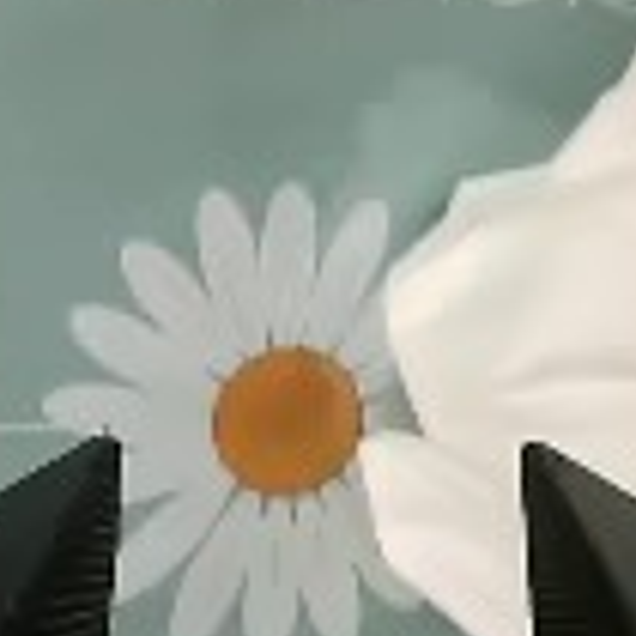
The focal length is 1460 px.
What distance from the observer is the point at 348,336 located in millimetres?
359

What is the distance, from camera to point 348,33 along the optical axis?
1.154 ft

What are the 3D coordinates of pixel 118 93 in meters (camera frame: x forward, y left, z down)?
(0.337, 0.046, -0.052)

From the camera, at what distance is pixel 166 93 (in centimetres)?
34.0

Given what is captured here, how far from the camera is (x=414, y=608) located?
371 millimetres

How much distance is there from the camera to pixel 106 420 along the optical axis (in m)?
0.343

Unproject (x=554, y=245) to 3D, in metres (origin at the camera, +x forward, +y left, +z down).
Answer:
(0.367, -0.060, -0.018)

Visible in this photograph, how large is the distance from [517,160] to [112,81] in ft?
0.341

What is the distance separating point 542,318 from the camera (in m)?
0.369

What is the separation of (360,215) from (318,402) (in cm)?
4.7

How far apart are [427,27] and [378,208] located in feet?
0.153

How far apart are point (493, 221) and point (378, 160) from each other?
0.109 ft

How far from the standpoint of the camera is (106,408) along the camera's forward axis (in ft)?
1.125

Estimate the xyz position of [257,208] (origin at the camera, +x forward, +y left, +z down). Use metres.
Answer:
(0.349, 0.014, -0.026)

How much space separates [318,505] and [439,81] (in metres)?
0.109

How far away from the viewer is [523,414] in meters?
0.371

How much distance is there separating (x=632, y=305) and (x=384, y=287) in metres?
0.066

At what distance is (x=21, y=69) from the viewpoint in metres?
0.331
